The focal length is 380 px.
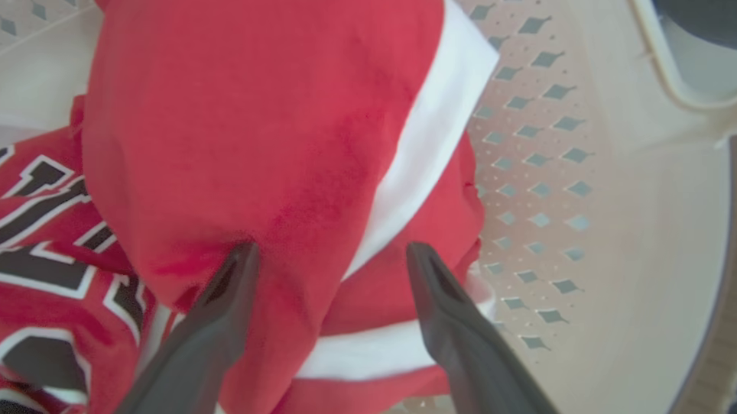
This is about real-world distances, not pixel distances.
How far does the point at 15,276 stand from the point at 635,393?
0.585 ft

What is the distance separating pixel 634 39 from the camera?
0.11 metres

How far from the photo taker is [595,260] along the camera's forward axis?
0.14 meters

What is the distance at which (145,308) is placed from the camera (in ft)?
0.37

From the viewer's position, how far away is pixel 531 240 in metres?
0.16

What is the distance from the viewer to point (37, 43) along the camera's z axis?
0.424 feet

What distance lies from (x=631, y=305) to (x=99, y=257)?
17.1 cm

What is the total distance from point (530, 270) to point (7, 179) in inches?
7.67

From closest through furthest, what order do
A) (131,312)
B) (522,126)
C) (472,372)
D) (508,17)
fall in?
(472,372), (131,312), (508,17), (522,126)

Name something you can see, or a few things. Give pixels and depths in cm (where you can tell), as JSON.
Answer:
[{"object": "jersey", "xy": [4, 240], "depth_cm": 10.0}, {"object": "shorts", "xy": [278, 88]}]

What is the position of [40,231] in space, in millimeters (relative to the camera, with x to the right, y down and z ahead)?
(-101, 8, 106)

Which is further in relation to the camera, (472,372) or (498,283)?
(498,283)

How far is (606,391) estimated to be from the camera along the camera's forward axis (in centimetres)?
11.8

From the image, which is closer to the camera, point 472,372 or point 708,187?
point 472,372

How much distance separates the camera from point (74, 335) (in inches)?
3.71

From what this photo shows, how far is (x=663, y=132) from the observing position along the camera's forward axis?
0.391 feet

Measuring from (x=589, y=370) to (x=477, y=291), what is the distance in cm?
4.9

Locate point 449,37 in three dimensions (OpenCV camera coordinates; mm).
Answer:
(21, -44, 97)
